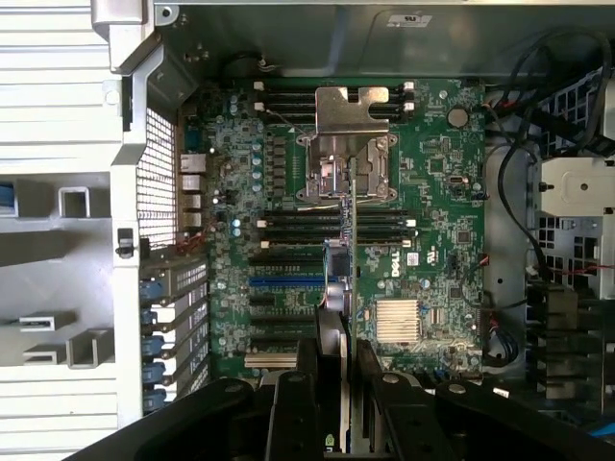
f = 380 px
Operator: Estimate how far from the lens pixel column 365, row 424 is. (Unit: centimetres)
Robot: 12.2 cm
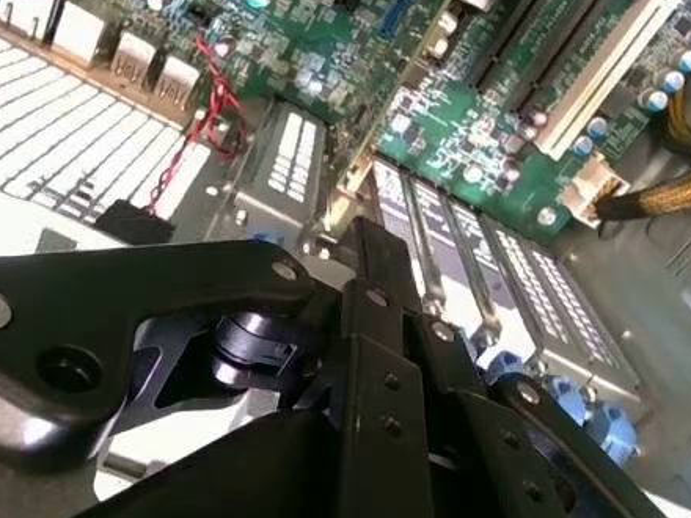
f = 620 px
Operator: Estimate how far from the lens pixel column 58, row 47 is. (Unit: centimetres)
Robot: 22.2 cm
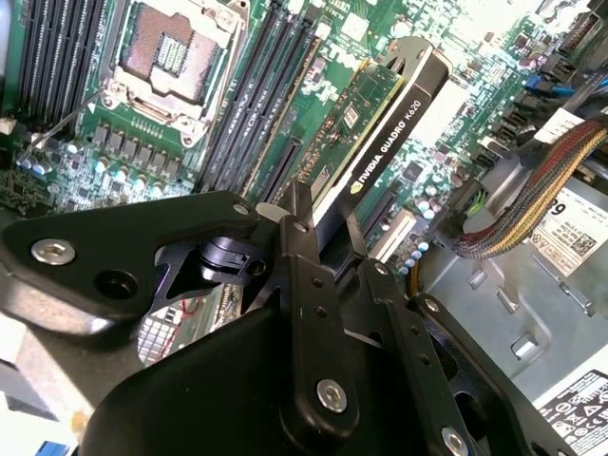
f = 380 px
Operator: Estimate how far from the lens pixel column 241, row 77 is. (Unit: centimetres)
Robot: 24.1 cm
